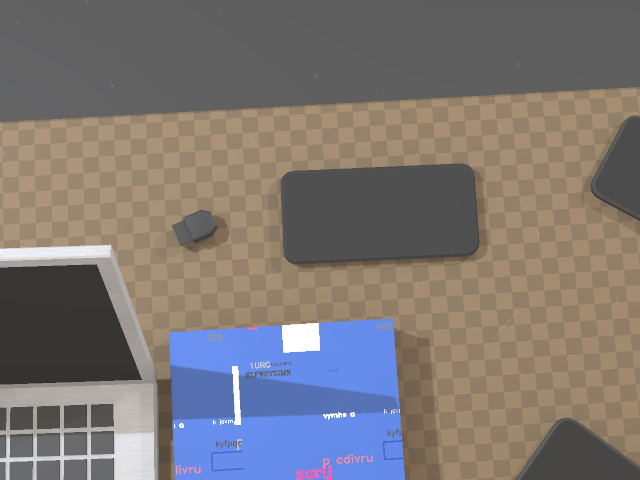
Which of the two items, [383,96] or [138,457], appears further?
[383,96]

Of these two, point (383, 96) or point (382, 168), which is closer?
point (382, 168)

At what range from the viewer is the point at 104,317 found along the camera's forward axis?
2.360ft

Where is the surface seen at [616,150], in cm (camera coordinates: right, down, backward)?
(22.0, -6.7, -85.8)

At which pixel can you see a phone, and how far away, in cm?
(379, 213), 84.9 cm

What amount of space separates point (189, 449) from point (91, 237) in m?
0.175

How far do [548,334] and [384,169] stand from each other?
6.70 inches

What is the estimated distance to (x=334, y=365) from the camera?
81.0cm

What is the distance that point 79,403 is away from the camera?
2.690 feet

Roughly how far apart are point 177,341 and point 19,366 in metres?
0.109

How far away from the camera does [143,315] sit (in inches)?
33.20

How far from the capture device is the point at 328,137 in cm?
86.8

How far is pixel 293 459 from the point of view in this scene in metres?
0.798

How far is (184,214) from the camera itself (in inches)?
33.72

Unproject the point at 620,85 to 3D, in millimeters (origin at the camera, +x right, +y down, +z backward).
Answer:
(454, -233, -1743)

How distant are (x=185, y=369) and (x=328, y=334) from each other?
10.3 centimetres

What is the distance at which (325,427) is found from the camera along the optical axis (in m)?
0.802

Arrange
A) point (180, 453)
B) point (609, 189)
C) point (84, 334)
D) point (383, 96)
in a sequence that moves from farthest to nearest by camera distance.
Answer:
point (383, 96)
point (609, 189)
point (180, 453)
point (84, 334)
